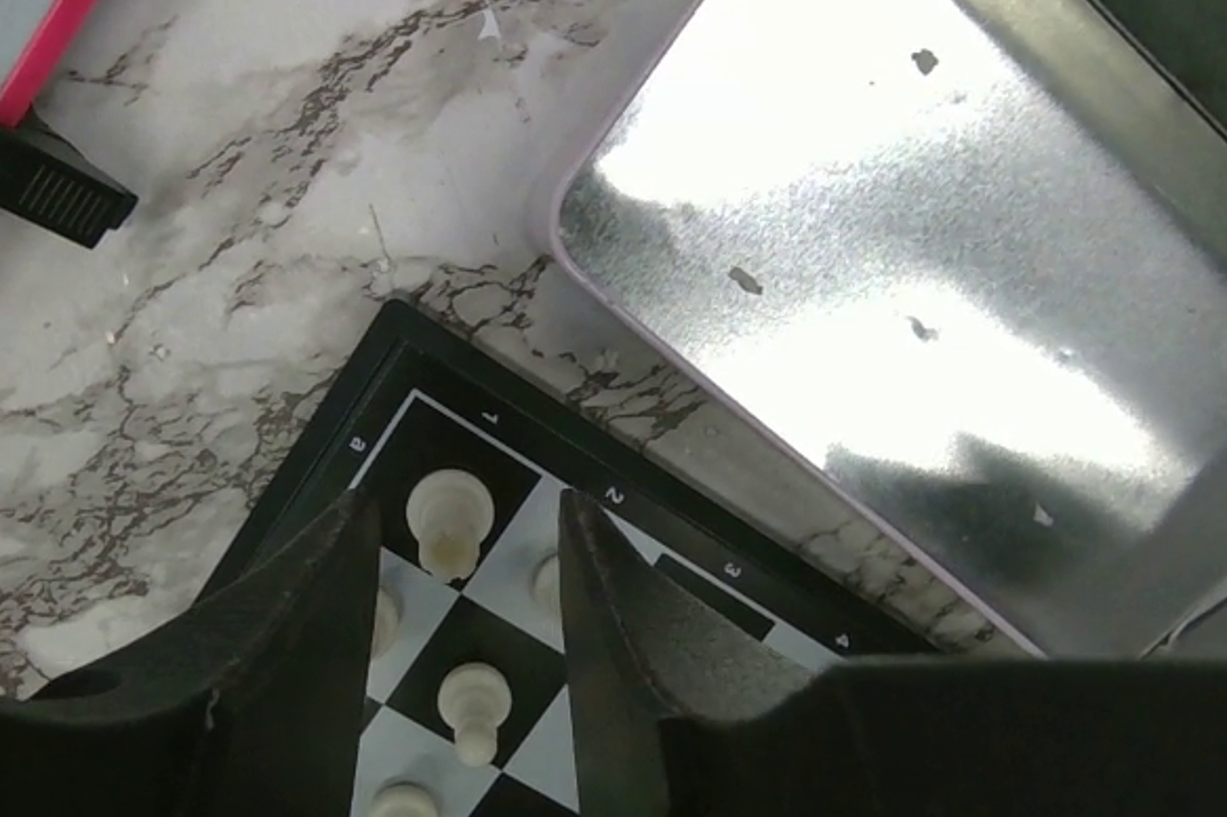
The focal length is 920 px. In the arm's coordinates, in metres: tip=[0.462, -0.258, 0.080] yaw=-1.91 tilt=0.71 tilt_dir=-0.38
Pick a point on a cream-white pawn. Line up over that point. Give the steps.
Cream-white pawn: at (474, 700)
Spot straight below the gripper: (465, 450)
Offset right in the picture ≈ 0.001 m
Offset up in the picture ≈ -0.055 m
Picture right, in the arm's axes = (cos(yaw), sin(yaw)) = (cos(-1.91), sin(-1.91)) = (-0.333, -0.943)
Picture up, in the arm's axes = (-sin(yaw), cos(yaw)) = (0.943, -0.333)
Move = offset right × picture right + offset up × picture up = 0.001 × (-0.333, -0.943) + (-0.055) × (0.943, -0.333) = (-0.052, 0.017) m
Goal = tip + move = (0.462, -0.258) + (-0.052, 0.017) = (0.410, -0.241) m
Length of the move = √((-0.052)² + 0.017²) = 0.055 m
Lined up before the move (within 0.02 m)? 0.055 ≥ 0.02, so no
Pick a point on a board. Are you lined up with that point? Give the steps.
Board: at (426, 409)
Spot straight below the gripper: (465, 450)
Offset right in the picture ≈ -0.008 m
Offset up in the picture ≈ 0.009 m
Picture right, in the arm's axes = (cos(yaw), sin(yaw)) = (cos(-1.91), sin(-1.91)) = (-0.333, -0.943)
Picture up, in the arm's axes = (-sin(yaw), cos(yaw)) = (0.943, -0.333)
Move = offset right × picture right + offset up × picture up = -0.008 × (-0.333, -0.943) + 0.009 × (0.943, -0.333) = (0.011, 0.005) m
Goal = tip + move = (0.462, -0.258) + (0.011, 0.005) = (0.473, -0.253) m
Length of the move = √(0.011² + 0.005²) = 0.012 m
Lined up (within 0.02 m)? 0.012 < 0.02, so yes
